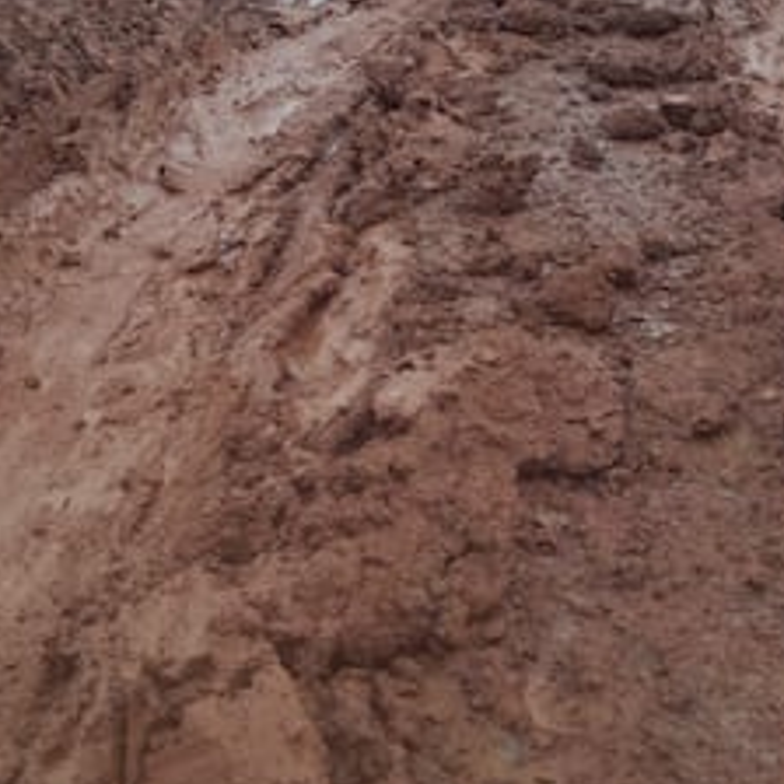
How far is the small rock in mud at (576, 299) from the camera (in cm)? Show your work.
Endpoints: (536, 299), (617, 299)
Actual span ~ 27.8 cm
Span in pixels = 617 - 536 = 81 px
Focal length ~ 1200 px
Distance from the camera = focal length * actual span / span in pixels = 1200 * 27.8 / 81 = 411.9 cm
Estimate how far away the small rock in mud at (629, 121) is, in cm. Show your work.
Endpoints: (600, 124), (665, 124)
Actual span ~ 30.8 cm
Span in pixels = 665 - 600 = 65 px
Distance from the camera = focal length * actual span / span in pixels = 1200 * 30.8 / 65 = 568.6 cm
